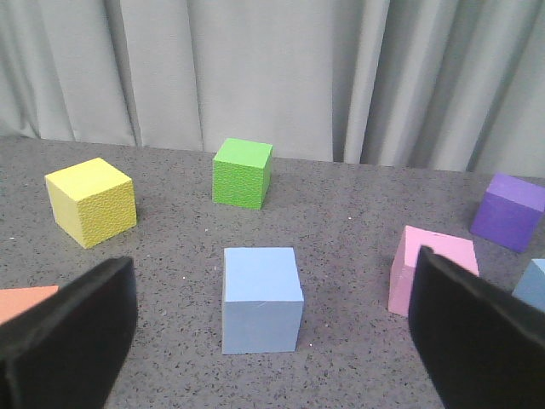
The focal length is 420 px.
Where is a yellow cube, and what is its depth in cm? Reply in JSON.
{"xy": [91, 195], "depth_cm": 40.2}
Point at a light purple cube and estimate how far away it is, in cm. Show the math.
Position in the image: (512, 209)
Edge pixels: (497, 243), (523, 180)
Size in pixels = √((523 - 497)² + (243 - 180)²) = 68 px
True size ≈ 8.1 cm
Distance from the camera = focal length × true size / size in pixels = 420 × 8.1 / 68 = 50.0 cm
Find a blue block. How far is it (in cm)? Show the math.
Position in the image: (261, 304)
Edge pixels: (263, 248), (263, 352)
Size in pixels = 352 - 248 = 104 px
True size ≈ 8.3 cm
Distance from the camera = focal length × true size / size in pixels = 420 × 8.3 / 104 = 33.5 cm
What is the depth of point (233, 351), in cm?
33.8
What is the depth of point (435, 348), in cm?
9.1
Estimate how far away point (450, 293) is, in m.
0.086
